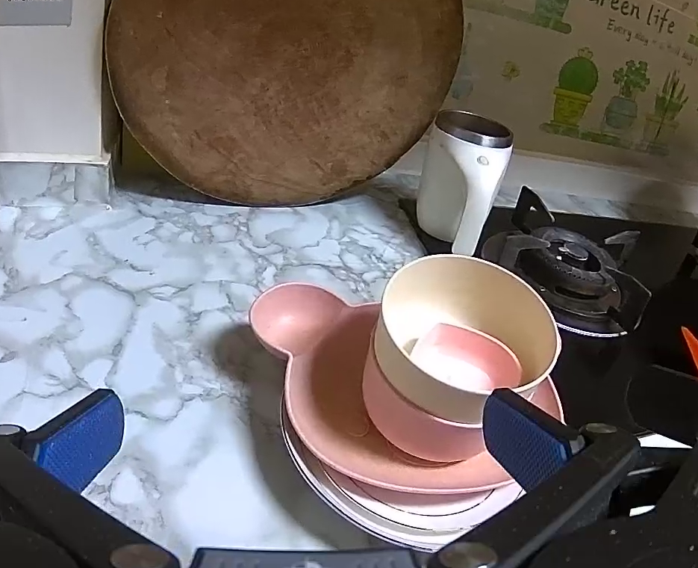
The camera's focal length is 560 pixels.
the spot at pixel (206, 39) z distance from camera:
49.0 cm
farther from viewpoint the marble counter near (72, 285) vs the pink bear-eared plate near (311, 360):
The marble counter
depth gap the round wooden board near (281, 39) vs the cream bowl near (460, 300):
14.1 cm
the white mug near (464, 184) distance to camera:
55.8 cm
deeper object, the spot at pixel (647, 329) vs the pink bowl near (416, 420):
The spot at pixel (647, 329)
distance camera to the small pink square dish near (468, 353):
36.3 cm
